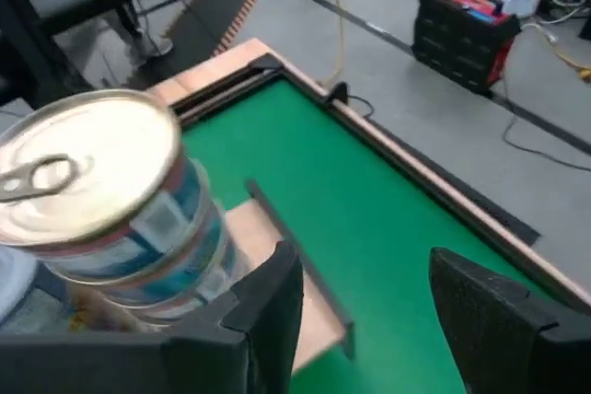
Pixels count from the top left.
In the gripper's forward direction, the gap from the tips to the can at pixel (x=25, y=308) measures 0.057 m.
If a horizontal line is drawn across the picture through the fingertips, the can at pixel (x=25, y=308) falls below it.
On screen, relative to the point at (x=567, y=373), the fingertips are higher.
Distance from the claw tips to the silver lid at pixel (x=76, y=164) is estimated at 0.138 m.
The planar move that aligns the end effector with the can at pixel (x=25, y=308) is 0.175 m left and 0.063 m down.
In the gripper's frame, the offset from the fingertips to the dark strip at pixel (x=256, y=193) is 0.103 m left, 0.083 m down and 0.293 m forward.
